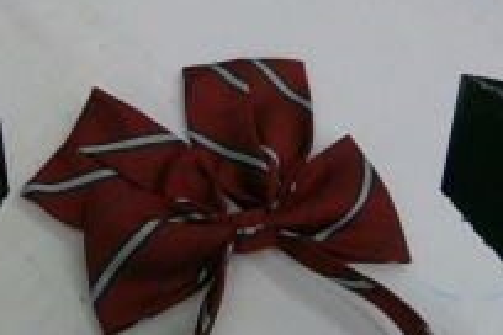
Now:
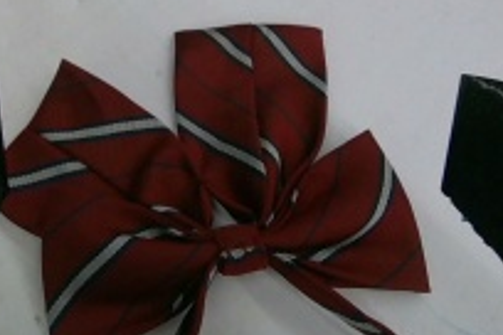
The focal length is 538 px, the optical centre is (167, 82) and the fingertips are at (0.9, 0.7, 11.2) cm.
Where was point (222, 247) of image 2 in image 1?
[237, 226]
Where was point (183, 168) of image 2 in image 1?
[198, 171]
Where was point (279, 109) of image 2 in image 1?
[274, 123]
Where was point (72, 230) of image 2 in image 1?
[108, 222]
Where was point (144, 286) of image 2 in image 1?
[173, 262]
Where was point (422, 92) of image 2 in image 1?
[391, 107]
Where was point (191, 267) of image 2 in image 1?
[212, 244]
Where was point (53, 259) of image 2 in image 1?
[93, 247]
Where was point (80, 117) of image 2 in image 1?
[108, 133]
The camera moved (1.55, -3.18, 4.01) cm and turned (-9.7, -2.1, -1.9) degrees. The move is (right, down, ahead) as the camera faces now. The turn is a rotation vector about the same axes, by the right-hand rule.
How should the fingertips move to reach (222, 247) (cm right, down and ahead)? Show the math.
Match in image 1: (237, 226)
Lens distortion: small
With the camera's turn undone = (237, 226) rotated by (9.7, 2.1, 1.9) degrees = (252, 135)
Shift in y = 135 - 247 = -112 px
Pixels from centre = 135 - 82 = 53 px
Depth = (focal length * move down - pixels from centre * move ahead) / shift = (538 * (-3.18) - 53 * 4.01) / (-112) = (-1710.84 - 212.53) / (-112) = -1923.37 / (-112) = 17.2 cm
Right of the camera = (x - centre x) * depth / focal length = (222 - 167) * 17.2 / 538 = 1.8 cm
Down from the camera = (y - centre y) * depth / focal length = (247 - 82) * 17.2 / 538 = 5.3 cm
From the fingertips = (right, down, depth) - fingertips = (1.8, 5.3, 17.2) - (0.9, 0.7, 11.2) = (0.9, 4.6, 6.0) cm
Between the fingers? no
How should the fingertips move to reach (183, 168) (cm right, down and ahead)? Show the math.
Match in image 1: (198, 171)
Lens distortion: small
With the camera's turn undone = (198, 171) rotated by (9.7, 2.1, 1.9) degrees = (216, 81)
Shift in y = 81 - 168 = -87 px
Pixels from centre = 81 - 82 = -1 px
Depth = (focal length * move down - pixels from centre * move ahead) / shift = (538 * (-3.18) - (-1) * 4.01) / (-87) = (-1710.84 - (-4.01)) / (-87) = -1706.83 / (-87) = 19.6 cm
Right of the camera = (x - centre x) * depth / focal length = (183 - 167) * 19.6 / 538 = 0.6 cm
Down from the camera = (y - centre y) * depth / focal length = (168 - 82) * 19.6 / 538 = 3.1 cm
From the fingertips = (right, down, depth) - fingertips = (0.6, 3.1, 19.6) - (0.9, 0.7, 11.2) = (-0.3, 2.4, 8.4) cm
Between the fingers? no
